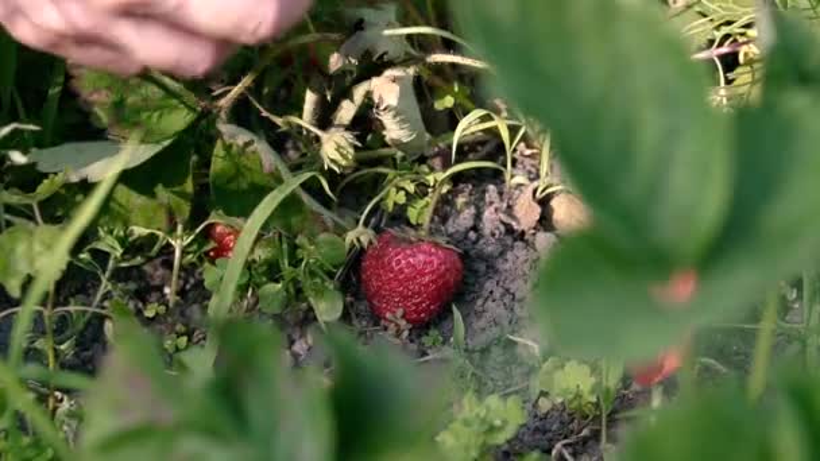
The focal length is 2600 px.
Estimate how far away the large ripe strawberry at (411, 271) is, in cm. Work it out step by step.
Edge pixels: (360, 273), (463, 273)
Actual size ≈ 3.2 cm
Apparent size = 463 - 360 = 103 px
Distance = focal length * actual size / apparent size = 2600 * 3.2 / 103 = 80.8 cm
